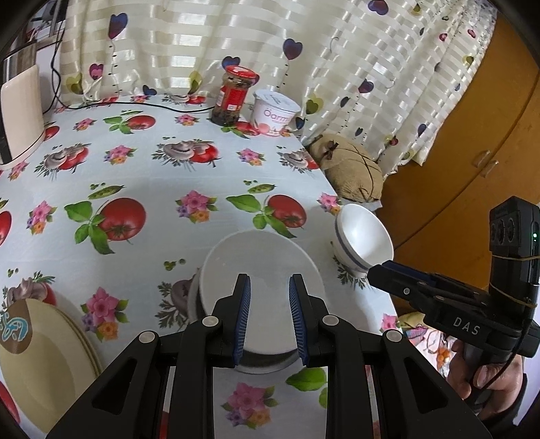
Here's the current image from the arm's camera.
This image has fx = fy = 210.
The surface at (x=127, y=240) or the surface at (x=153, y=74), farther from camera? The surface at (x=153, y=74).
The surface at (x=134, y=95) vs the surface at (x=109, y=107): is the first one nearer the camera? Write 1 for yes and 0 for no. 0
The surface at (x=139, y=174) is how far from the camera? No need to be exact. 27 cm.
